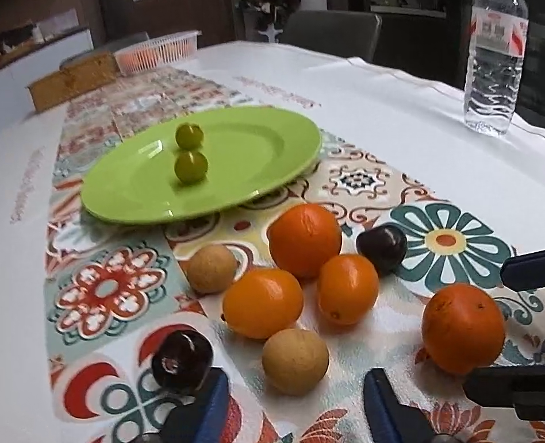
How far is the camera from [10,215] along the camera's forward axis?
325 mm

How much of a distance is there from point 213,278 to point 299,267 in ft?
0.15

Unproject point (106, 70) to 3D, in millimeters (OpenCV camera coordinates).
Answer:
(-465, -444, 857)

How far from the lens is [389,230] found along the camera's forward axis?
186mm

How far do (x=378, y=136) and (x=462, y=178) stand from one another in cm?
10.3

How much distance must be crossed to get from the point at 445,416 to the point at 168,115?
0.48 m

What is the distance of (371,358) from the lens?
5.80 inches

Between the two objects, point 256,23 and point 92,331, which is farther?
point 256,23

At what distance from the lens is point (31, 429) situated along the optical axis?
12.8 centimetres

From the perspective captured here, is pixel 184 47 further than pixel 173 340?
Yes

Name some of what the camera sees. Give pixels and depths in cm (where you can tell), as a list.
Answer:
- tan fruit (295,360): 12.8 cm
- dark plum (182,358): 13.6 cm
- green plate (242,165): 30.2 cm
- lone orange (463,327): 12.1 cm
- water bottle (496,51)
- wicker box (72,81): 82.1 cm

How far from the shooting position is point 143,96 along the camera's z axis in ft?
2.06

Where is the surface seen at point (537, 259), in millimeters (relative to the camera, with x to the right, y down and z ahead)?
(125, 12, 133)

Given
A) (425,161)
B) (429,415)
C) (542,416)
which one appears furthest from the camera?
(425,161)

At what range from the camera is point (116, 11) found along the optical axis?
72.37 inches

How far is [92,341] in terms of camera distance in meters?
0.17

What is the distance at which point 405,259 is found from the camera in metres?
0.20

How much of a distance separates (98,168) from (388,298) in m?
0.29
